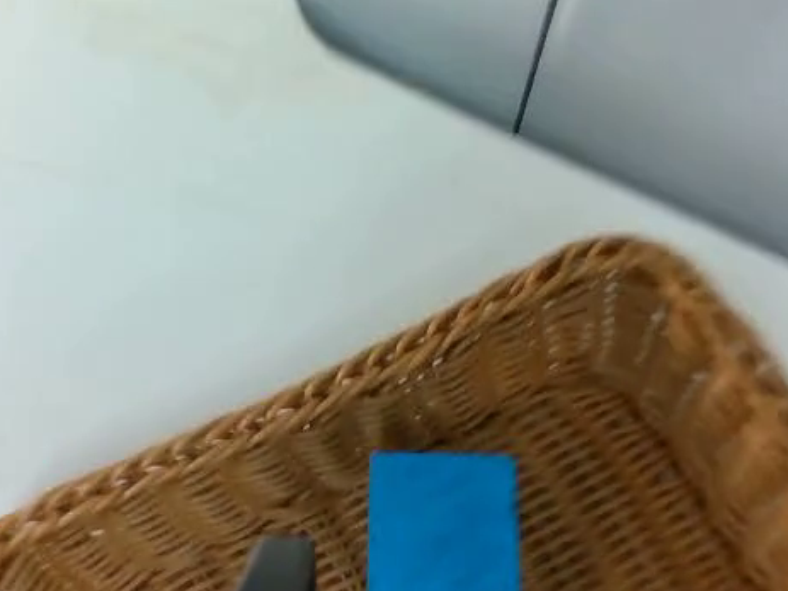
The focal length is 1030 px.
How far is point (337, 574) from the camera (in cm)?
38.7
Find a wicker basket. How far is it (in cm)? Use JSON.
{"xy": [691, 522], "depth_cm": 38.6}
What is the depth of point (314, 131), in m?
0.456
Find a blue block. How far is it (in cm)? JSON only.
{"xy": [441, 508], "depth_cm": 34.1}
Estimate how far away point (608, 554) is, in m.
0.384
